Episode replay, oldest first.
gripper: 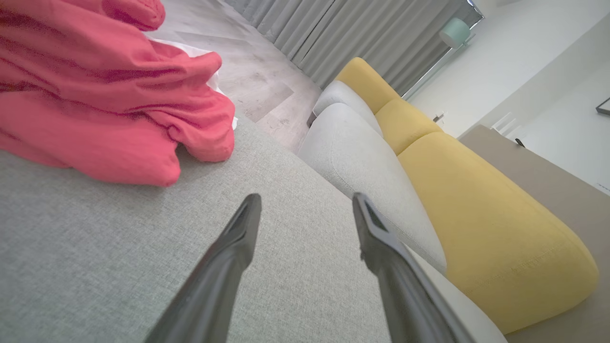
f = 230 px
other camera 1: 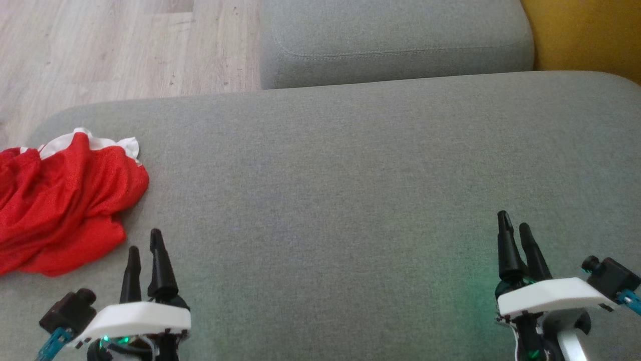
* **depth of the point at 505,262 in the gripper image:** 0.683 metres
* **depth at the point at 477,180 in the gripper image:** 0.969 metres
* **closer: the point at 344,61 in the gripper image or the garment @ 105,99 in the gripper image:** the garment @ 105,99 in the gripper image
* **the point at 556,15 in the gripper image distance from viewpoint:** 1.682 metres
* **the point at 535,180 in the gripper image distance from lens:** 1.080 metres
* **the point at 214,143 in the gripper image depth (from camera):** 0.227 metres
